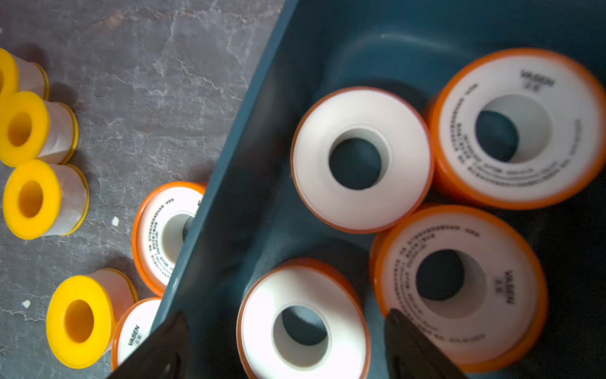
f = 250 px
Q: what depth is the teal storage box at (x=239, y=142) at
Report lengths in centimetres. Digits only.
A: 10.4
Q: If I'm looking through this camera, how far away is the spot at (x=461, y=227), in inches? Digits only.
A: 4.8
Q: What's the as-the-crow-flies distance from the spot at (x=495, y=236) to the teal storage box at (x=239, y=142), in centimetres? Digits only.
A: 12.2
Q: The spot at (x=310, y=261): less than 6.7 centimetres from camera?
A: no
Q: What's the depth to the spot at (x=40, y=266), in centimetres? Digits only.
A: 19.6
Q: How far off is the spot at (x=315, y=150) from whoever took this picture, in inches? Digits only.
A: 5.2
